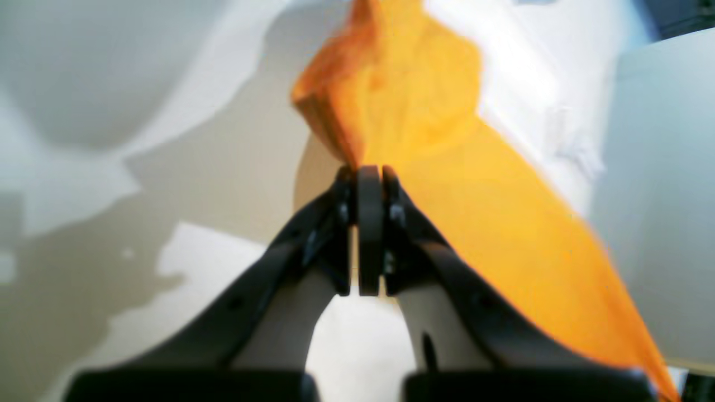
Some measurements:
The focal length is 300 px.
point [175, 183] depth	29 centimeters
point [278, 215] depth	33 centimeters
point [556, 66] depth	67 centimeters
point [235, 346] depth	5 centimeters
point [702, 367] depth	44 centimeters
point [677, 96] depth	66 centimeters
